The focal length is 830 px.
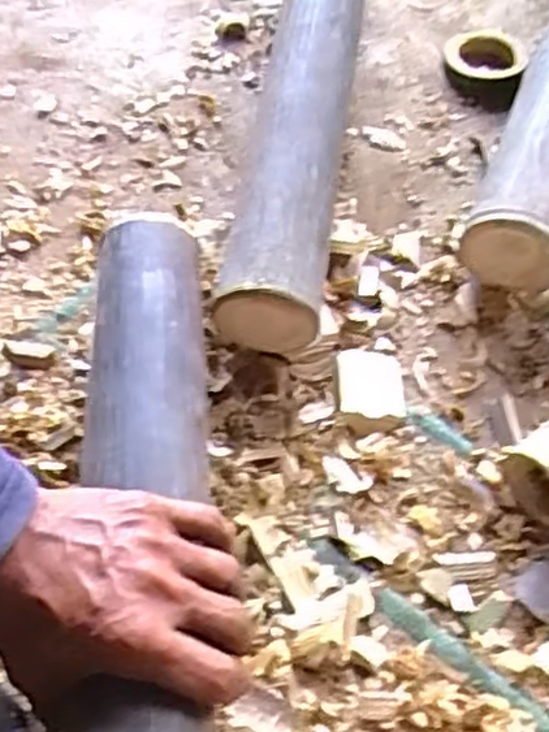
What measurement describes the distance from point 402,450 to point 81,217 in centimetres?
31.6

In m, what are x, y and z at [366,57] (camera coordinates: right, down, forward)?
(0.090, -0.302, 0.794)

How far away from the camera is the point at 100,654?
395 mm

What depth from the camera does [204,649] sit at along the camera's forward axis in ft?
1.329

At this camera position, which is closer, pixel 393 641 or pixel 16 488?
pixel 16 488

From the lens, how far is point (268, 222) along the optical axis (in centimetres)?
57.4

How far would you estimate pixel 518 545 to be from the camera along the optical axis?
0.553 m

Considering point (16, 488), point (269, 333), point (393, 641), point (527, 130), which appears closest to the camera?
point (16, 488)

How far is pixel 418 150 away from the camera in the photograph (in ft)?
2.416

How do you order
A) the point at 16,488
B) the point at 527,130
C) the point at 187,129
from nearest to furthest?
the point at 16,488, the point at 527,130, the point at 187,129

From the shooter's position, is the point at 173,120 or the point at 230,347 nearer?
the point at 230,347

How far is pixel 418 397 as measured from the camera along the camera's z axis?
60.9 cm

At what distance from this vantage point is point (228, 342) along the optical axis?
611mm

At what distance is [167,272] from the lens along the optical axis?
1.819ft

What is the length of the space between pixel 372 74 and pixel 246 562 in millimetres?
487

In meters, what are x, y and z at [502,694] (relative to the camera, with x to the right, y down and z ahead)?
(0.132, 0.190, 0.506)

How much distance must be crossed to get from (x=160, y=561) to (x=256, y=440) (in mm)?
181

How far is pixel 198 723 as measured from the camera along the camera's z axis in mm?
406

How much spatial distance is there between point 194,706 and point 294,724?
10.4cm

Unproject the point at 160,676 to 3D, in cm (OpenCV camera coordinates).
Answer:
(-5.3, 14.2, 39.4)

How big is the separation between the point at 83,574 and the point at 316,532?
189 mm

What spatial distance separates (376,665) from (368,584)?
0.153 feet

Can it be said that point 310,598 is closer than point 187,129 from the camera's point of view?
Yes
